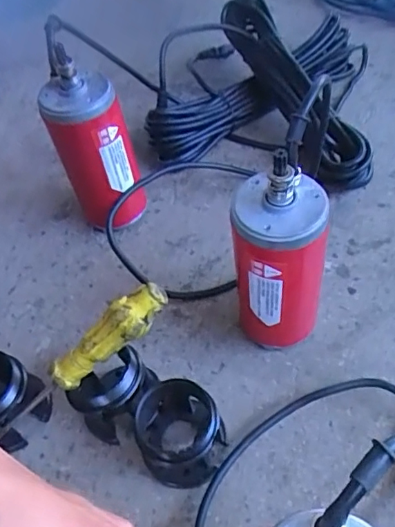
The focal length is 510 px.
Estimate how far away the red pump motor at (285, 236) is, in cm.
44.7
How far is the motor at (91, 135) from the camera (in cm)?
54.9
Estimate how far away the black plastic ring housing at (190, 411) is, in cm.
43.0
